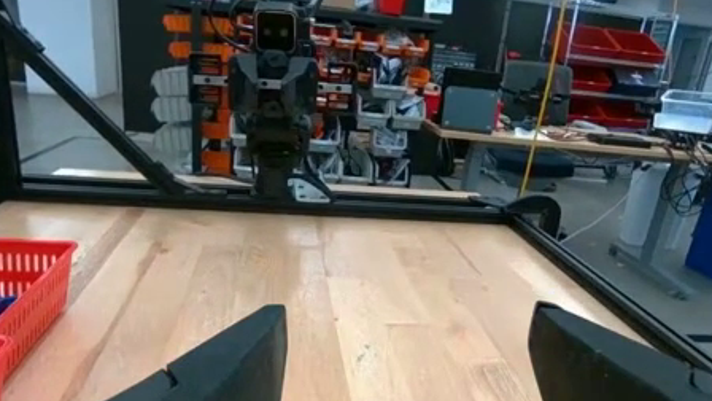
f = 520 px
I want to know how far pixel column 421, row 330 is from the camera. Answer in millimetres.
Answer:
468
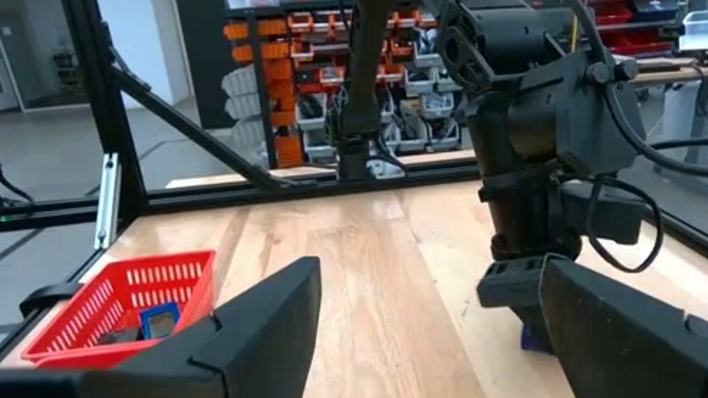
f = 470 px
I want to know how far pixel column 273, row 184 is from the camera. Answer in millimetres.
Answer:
773
